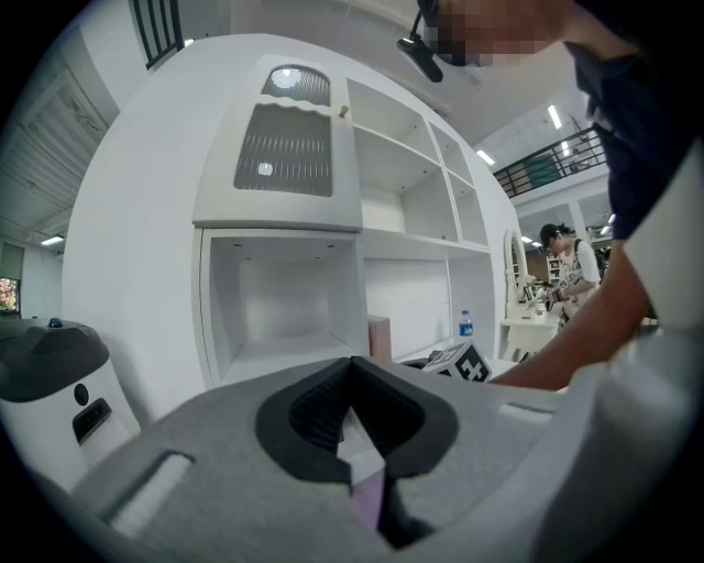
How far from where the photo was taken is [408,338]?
2.319 feet

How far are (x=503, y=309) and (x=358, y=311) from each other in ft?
5.147

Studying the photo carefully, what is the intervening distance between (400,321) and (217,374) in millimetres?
659

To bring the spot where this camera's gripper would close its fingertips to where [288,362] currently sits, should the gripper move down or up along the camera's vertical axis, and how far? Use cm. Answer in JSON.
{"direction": "down", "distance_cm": 11.1}

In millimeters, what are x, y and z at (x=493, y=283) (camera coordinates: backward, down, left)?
(-623, 25, -649)

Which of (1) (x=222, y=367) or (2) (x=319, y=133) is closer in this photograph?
(1) (x=222, y=367)

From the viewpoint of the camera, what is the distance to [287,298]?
0.489 m

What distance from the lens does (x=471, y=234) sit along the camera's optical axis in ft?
2.281

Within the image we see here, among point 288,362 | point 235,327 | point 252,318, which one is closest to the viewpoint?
point 288,362

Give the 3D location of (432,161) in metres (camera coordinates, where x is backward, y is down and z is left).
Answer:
(-0.498, -0.426, -0.298)

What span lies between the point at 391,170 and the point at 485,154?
5.074 meters

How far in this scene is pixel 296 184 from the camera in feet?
0.886

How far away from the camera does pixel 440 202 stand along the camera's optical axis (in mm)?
548

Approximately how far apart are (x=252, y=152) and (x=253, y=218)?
144 millimetres

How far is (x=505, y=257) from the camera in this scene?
1.227m

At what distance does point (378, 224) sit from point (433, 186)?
10.61 inches

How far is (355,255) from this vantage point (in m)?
0.321

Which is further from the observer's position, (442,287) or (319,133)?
(442,287)

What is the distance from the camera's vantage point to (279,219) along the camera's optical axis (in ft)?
0.822

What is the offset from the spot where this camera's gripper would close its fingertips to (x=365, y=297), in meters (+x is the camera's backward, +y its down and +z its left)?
(-0.208, -0.015, -0.020)

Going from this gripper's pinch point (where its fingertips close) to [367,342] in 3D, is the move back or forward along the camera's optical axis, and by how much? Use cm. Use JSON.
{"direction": "forward", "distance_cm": 20.1}

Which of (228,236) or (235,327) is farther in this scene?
(235,327)

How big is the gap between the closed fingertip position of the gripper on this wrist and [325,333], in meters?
0.404

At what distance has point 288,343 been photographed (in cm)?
40.8

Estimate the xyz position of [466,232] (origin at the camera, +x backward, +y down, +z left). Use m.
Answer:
(-0.716, -0.225, -0.576)

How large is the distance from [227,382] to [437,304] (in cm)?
88.2

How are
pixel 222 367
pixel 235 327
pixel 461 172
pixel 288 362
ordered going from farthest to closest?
pixel 461 172
pixel 235 327
pixel 288 362
pixel 222 367
